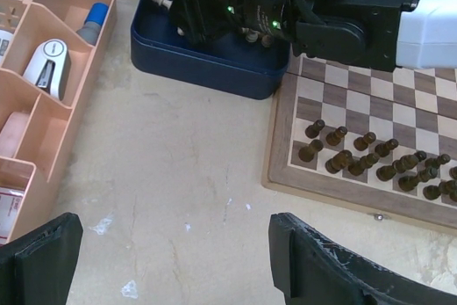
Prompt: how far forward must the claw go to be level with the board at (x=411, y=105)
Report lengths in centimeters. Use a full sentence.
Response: The gripper's remaining advance to be level with the board is 28.6 cm.

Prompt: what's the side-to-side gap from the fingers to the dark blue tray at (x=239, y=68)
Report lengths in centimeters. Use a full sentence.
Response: The sideways correction needed to align the end effector with the dark blue tray is 5.2 cm right.

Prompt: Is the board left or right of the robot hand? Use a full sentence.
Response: Relative to the end effector, the board falls on the right.

